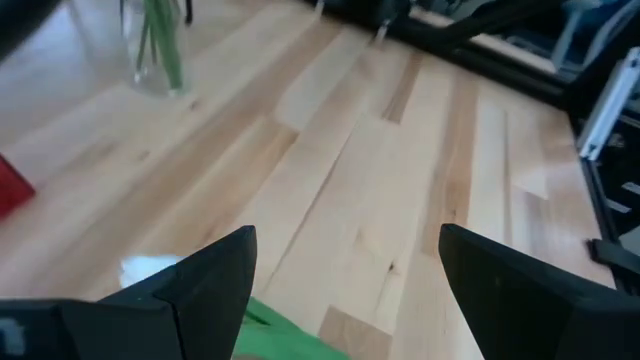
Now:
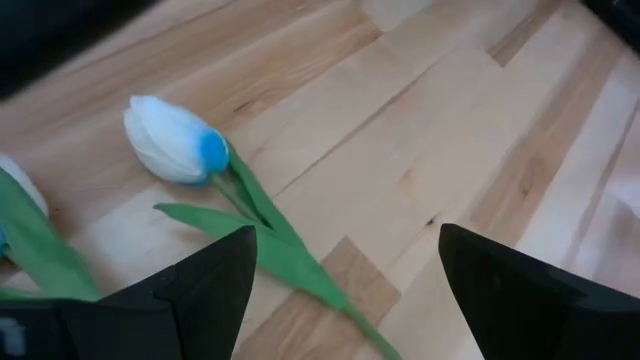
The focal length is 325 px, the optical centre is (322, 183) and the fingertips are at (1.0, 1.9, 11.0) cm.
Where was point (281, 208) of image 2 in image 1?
[270, 304]
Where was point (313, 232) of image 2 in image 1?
[302, 312]
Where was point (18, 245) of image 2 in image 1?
out of view
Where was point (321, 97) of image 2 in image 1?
[268, 202]
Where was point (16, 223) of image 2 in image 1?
out of view
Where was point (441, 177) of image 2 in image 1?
[385, 227]
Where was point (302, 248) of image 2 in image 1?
[298, 330]
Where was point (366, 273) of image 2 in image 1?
[357, 330]
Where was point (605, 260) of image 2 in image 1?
[534, 241]
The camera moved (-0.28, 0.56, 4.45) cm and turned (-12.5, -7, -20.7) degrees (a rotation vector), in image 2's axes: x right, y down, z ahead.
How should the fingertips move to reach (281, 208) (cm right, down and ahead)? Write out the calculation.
Match in image 1: (270, 304)
Lens distortion: small
With the camera's turn undone = (270, 304) rotated by (12.5, 7, 20.7) degrees = (286, 211)
Disparity in x = 286 − 281 = 5 px, too small to triangulate
Estimated depth ≈ 18.0 cm
Right of the camera = (x − centre x) × depth / focal length = (281 − 322) × 18.0 / 325 = -2.3 cm
Down from the camera = (y − centre y) × depth / focal length = (208 − 183) × 18.0 / 325 = 1.4 cm
From the fingertips = (right, down, depth) − fingertips = (-2.3, 1.4, 18.0) − (1.0, 1.9, 11.0) = (-3.3, -0.5, 7.0) cm
If I closed now, would that point be between the fingertips? no
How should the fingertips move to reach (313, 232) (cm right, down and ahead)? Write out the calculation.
Match in image 1: (302, 312)
Lens distortion: small
With the camera's turn undone = (302, 312) rotated by (12.5, 7, 20.7) degrees = (312, 229)
Disparity in y = 229 − 232 = -3 px, too small to triangulate
Estimated depth ≈ 18.1 cm
Right of the camera = (x − centre x) × depth / focal length = (313 − 322) × 18.1 / 325 = -0.5 cm
Down from the camera = (y − centre y) × depth / focal length = (232 − 183) × 18.1 / 325 = 2.7 cm
From the fingertips = (right, down, depth) − fingertips = (-0.5, 2.7, 18.1) − (1.0, 1.9, 11.0) = (-1.5, 0.8, 7.1) cm
If I closed now, would that point be between the fingertips? no
